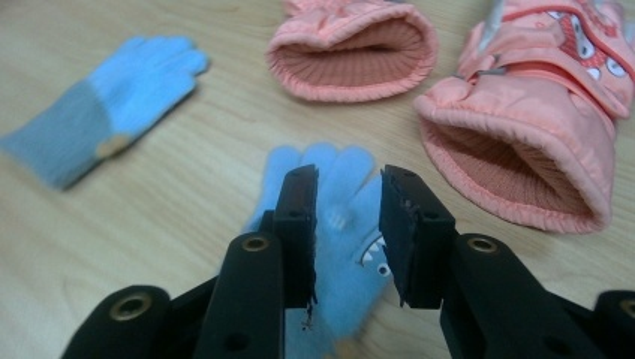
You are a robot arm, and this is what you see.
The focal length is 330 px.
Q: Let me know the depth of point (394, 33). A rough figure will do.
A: 18 centimeters from the camera.
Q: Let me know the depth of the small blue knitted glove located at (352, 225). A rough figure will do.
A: 16 centimeters from the camera.
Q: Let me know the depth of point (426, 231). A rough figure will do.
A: 7 centimeters from the camera.
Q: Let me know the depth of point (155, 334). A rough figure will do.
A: 5 centimeters from the camera.
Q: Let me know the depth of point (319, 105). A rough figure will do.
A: 21 centimeters from the camera.
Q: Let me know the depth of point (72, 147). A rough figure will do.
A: 18 centimeters from the camera.
